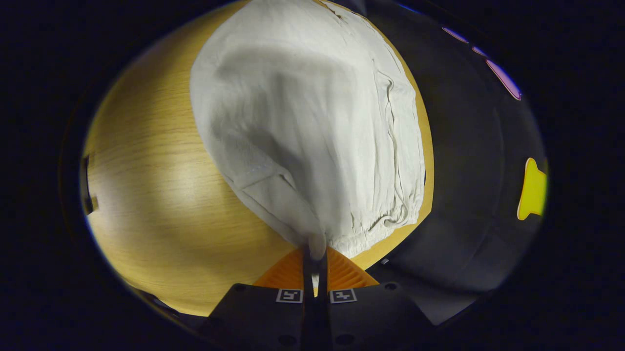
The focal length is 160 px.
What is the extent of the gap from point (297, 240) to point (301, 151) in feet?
0.268

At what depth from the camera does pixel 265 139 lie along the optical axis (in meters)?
0.106

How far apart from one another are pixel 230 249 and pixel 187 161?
0.076 m

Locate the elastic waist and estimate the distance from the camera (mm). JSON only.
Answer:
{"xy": [371, 224], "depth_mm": 172}

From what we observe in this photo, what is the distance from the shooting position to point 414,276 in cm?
30.9

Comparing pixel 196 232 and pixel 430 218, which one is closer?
pixel 196 232

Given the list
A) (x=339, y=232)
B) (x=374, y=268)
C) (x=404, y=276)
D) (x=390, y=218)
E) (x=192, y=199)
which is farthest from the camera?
(x=374, y=268)

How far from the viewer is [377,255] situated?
198mm

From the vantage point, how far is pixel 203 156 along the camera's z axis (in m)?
0.083

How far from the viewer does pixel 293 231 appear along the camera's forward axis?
0.118m

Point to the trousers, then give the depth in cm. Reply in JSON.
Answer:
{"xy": [302, 126], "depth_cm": 11.8}

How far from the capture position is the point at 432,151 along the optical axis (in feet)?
1.142

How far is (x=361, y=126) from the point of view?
5.99 inches

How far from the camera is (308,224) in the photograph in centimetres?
12.0

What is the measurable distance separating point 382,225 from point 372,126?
14.3 centimetres

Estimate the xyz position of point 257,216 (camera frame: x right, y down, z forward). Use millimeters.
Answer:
(-41, 31, 107)

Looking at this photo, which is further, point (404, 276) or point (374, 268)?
point (374, 268)

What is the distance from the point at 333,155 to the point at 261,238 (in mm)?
99

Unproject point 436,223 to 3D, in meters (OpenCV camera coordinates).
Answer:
(0.367, 0.150, 0.344)
